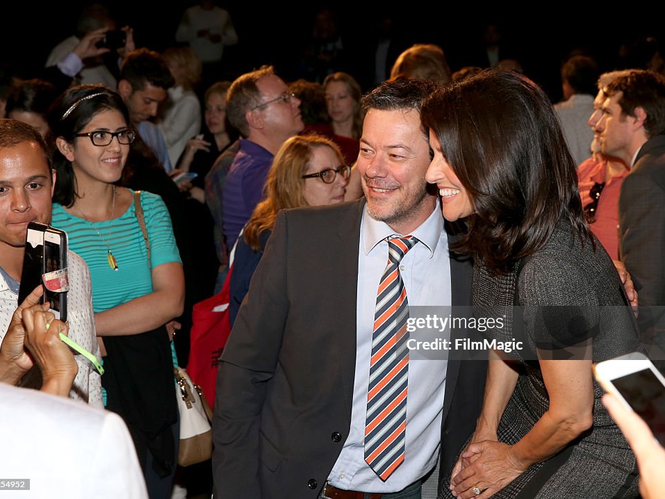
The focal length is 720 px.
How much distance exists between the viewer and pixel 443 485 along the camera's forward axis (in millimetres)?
2306

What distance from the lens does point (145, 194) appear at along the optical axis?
300cm

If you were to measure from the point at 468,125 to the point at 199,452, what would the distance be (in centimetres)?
186

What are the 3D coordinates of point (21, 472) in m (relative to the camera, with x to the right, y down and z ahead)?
(-0.45, 0.32, 1.04)

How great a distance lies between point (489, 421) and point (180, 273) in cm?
139

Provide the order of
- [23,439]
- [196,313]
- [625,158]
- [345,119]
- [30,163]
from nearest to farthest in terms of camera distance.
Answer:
[23,439], [30,163], [196,313], [625,158], [345,119]

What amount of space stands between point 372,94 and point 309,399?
1025 millimetres

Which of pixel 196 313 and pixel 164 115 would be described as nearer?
pixel 196 313

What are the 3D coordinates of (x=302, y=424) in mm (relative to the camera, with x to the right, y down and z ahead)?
(-92, 542, 2222)

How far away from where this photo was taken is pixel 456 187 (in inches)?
81.0

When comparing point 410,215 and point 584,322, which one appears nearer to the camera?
point 584,322

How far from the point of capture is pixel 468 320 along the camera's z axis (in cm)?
233

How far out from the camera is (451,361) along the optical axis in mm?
2312

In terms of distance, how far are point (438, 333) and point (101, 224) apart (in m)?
1.39

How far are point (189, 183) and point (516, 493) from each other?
413cm

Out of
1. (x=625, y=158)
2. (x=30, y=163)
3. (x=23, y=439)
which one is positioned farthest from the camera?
(x=625, y=158)

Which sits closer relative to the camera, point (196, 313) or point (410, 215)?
point (410, 215)

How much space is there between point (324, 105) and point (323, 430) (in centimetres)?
383

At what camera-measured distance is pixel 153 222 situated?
9.59ft

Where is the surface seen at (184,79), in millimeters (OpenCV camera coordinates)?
(-1489, -1710, 7230)

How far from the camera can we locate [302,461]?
2.21 meters

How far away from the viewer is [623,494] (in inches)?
77.1

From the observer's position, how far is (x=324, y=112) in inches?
224
